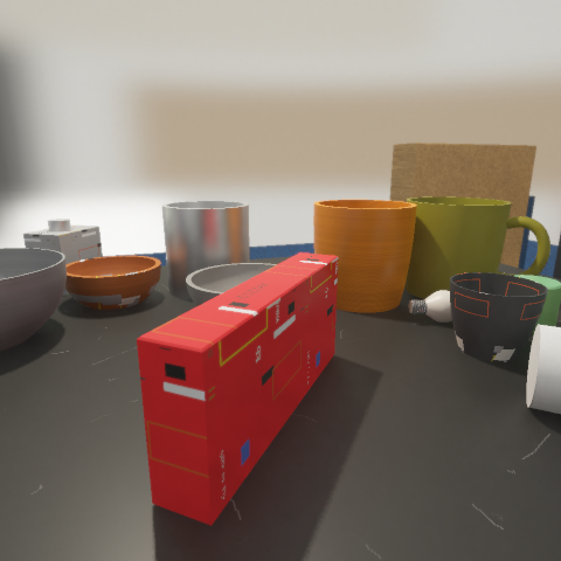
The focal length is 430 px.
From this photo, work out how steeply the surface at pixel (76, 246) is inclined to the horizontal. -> 90°
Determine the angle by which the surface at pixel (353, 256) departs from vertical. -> 4°
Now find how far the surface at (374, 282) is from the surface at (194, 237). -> 6.7in
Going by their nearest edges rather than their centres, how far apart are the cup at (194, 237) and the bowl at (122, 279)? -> 0.3in
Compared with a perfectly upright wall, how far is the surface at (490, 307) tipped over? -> 6°
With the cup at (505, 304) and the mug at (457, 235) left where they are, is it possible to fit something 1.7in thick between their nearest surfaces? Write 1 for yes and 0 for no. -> 1
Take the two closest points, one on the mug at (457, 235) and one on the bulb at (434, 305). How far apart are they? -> 1.6in
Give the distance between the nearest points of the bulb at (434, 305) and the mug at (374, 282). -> 0.9in
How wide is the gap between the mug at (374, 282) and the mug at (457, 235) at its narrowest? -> 0.3in
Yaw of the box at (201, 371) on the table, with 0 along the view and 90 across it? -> 23°
